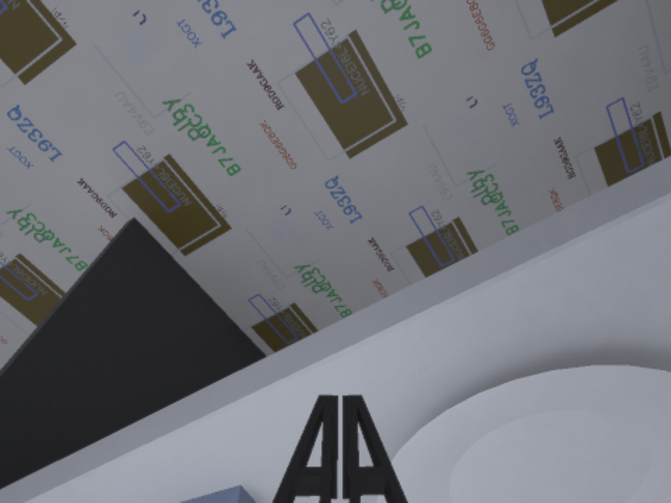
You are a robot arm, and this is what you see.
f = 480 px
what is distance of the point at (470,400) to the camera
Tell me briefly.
About 9.7 inches.
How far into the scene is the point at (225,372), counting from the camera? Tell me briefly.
Close to 36.8 inches.
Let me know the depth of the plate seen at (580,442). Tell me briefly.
11.1 inches.
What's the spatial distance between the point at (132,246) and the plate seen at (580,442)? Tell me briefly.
~31.2 inches
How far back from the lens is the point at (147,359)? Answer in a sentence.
I'd estimate 30.5 inches.
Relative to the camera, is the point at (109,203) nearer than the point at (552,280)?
no
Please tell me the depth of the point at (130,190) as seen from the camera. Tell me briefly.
Approximately 35.2 inches.
